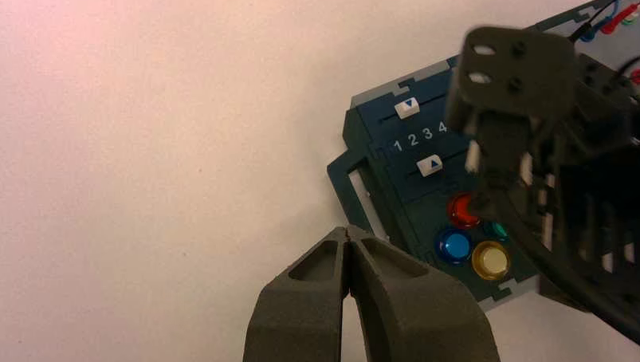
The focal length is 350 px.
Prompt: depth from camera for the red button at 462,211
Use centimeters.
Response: 29.3

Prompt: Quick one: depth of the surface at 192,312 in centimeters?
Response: 37.2

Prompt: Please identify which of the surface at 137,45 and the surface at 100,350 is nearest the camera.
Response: surface at 100,350

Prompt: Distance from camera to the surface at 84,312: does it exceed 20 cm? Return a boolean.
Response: true

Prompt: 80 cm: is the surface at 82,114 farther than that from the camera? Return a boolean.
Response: false

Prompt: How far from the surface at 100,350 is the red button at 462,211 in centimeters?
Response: 39.4

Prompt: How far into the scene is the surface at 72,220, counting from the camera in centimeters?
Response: 39.0

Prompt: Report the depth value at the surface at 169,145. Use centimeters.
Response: 40.4

